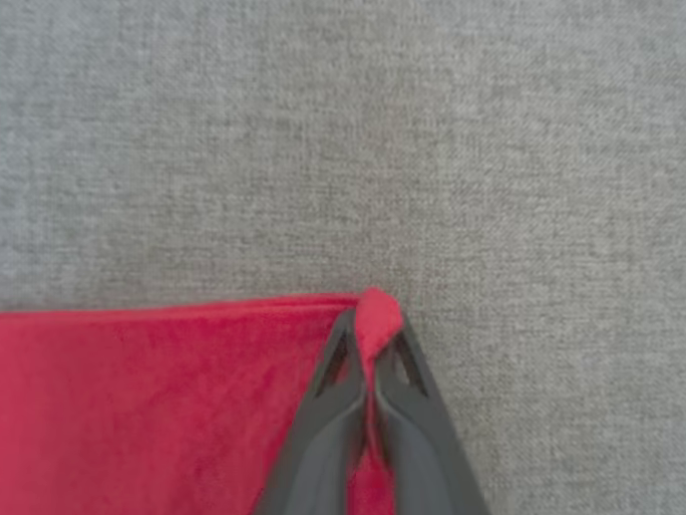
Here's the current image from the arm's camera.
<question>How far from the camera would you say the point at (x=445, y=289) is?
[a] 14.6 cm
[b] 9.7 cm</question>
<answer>b</answer>
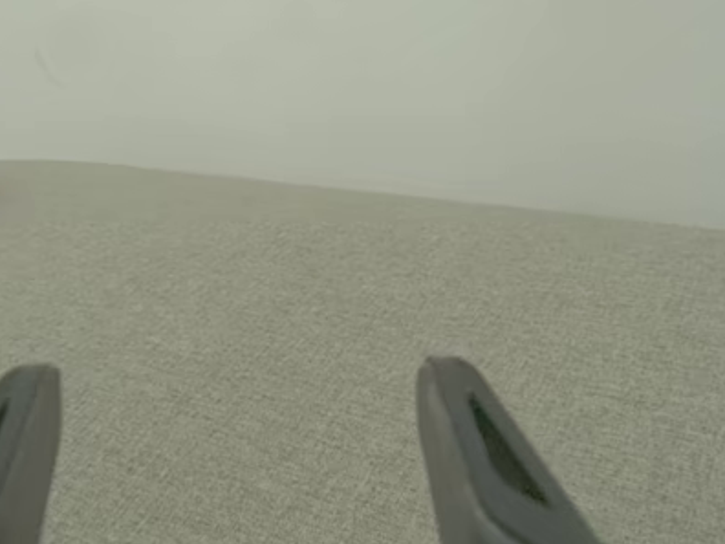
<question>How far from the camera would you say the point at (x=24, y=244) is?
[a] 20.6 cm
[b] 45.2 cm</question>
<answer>b</answer>
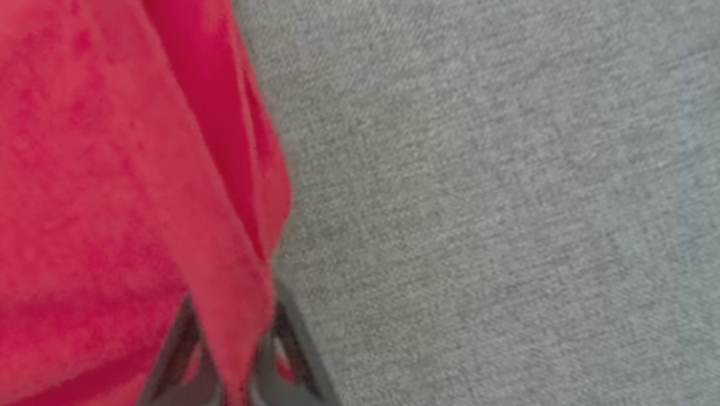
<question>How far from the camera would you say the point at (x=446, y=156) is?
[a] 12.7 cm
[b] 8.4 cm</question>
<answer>a</answer>
